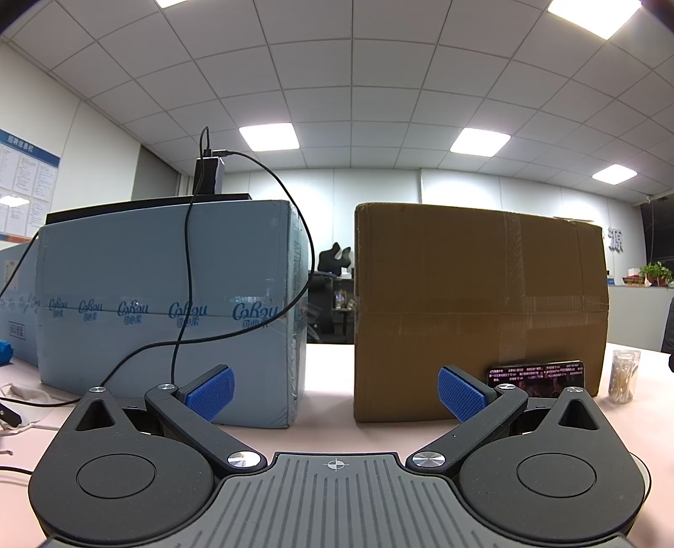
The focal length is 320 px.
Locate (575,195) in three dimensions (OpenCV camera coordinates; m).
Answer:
(3.752, -1.513, 3.752)

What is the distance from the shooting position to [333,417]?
393mm

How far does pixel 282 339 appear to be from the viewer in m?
0.349

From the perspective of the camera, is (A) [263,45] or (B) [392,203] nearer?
(B) [392,203]

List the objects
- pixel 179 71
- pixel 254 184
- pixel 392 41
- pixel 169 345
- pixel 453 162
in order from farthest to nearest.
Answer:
pixel 254 184 → pixel 453 162 → pixel 179 71 → pixel 392 41 → pixel 169 345

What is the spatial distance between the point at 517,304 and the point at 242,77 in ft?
8.573

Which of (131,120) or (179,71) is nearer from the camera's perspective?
(179,71)

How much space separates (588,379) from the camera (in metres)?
0.362

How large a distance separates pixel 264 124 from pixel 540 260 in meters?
3.153

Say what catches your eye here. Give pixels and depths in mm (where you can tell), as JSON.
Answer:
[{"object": "black charger", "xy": [207, 175], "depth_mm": 417}, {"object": "brown taped cardboard box", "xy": [480, 307], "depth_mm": 369}, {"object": "pale pink table", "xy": [328, 405], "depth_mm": 440}, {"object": "pale blue printed carton", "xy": [168, 303], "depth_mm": 346}, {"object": "black cable", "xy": [309, 237]}]

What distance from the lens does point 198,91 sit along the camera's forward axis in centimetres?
212.3

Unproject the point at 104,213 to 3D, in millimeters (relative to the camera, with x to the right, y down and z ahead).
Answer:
(-357, -119, 373)

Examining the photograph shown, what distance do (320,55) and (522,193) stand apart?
135.84 inches

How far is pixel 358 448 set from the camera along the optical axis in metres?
0.307

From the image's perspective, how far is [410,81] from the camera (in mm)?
2100

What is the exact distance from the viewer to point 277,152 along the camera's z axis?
3.538 m

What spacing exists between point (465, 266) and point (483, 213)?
78 mm

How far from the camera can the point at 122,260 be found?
347mm
